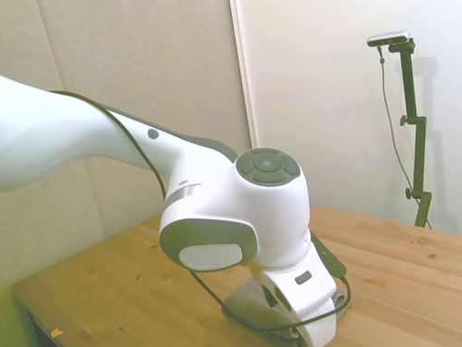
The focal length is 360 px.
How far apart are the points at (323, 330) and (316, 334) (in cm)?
1.0
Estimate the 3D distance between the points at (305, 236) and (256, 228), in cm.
7.8
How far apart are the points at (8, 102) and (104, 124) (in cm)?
10.3
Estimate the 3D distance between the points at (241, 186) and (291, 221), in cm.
7.1
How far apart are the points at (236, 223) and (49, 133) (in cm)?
20.0
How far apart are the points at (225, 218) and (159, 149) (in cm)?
14.0
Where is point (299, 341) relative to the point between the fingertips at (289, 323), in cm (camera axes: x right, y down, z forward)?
1.3, -0.4, -6.0
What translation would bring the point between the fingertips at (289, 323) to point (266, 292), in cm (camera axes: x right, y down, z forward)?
-3.8, -5.0, 0.4
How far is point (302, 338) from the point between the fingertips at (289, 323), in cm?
8.3
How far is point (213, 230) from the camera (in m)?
0.380
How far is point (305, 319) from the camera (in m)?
0.432
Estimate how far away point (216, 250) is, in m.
0.388
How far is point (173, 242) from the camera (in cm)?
38.6
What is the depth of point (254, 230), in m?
0.395
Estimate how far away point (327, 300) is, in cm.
44.7
